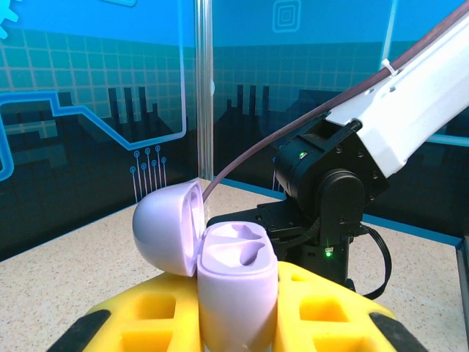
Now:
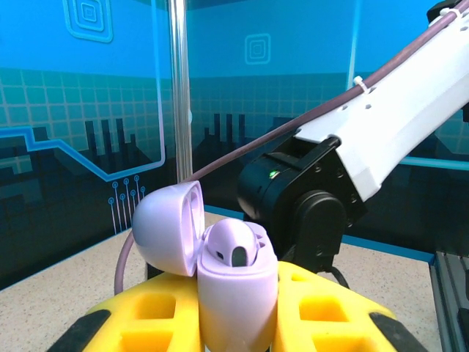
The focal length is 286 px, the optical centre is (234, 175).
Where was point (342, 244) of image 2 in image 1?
[364, 223]
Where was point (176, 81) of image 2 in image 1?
[199, 50]
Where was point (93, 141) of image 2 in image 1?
[116, 109]
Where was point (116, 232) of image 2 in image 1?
[137, 200]
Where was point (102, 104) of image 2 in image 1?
[125, 71]
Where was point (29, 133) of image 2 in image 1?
[54, 98]
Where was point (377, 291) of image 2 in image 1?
[399, 271]
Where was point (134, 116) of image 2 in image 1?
[156, 84]
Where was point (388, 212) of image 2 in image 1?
[416, 193]
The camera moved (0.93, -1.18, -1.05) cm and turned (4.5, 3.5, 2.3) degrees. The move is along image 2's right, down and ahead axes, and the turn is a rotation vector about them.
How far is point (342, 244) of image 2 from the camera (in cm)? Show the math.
In image 1: (364, 223)
Lens distortion: small
Corrected for the turn = (364, 223) rotated by (-4.5, -3.5, -2.3) degrees = (348, 240)
Parallax in x = 348 − 342 = 6 px, too small to triangulate
Estimated depth ≈ 69.3 cm
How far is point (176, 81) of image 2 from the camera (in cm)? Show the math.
In image 1: (199, 50)
Lens distortion: small
Corrected for the turn = (199, 50) rotated by (-4.5, -3.5, -2.3) degrees = (178, 77)
Parallax in y = 77 − 81 = -4 px, too small to triangulate
Estimated depth ≈ 88.4 cm
